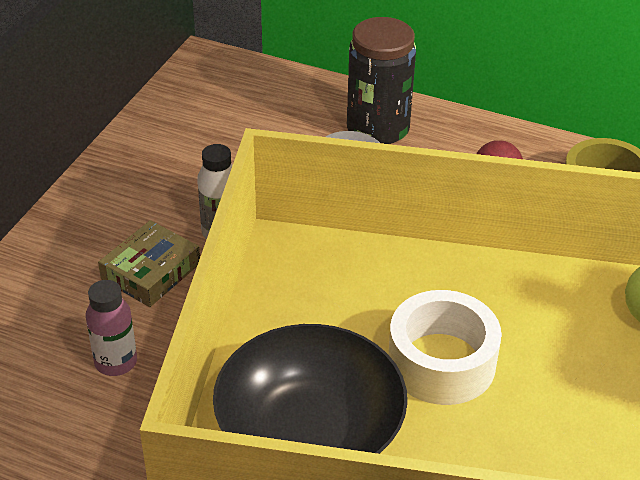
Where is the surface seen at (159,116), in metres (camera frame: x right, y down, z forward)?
(-0.197, -0.152, 1.426)

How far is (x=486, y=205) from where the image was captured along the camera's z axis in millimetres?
1218

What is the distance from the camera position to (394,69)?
131.0 centimetres

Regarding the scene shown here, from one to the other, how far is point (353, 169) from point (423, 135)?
0.216m

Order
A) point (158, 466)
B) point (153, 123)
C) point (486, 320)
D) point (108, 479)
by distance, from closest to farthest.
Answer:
point (158, 466) < point (108, 479) < point (486, 320) < point (153, 123)

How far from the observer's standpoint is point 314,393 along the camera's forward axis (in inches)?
43.33

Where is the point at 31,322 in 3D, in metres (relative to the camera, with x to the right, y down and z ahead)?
(-0.291, 0.083, 1.172)

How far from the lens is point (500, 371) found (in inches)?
44.43

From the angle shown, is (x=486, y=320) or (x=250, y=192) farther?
(x=250, y=192)

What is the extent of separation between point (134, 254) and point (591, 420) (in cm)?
48.8

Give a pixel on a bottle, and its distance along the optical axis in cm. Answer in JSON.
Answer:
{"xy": [110, 329], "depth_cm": 107.8}

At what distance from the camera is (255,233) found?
1269 millimetres

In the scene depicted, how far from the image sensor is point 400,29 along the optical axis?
4.345ft

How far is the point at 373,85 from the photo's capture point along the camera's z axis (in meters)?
1.324

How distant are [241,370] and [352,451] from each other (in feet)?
0.673

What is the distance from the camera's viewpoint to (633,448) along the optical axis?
1063mm

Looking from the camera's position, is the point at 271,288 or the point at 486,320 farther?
the point at 271,288

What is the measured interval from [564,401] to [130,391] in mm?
413
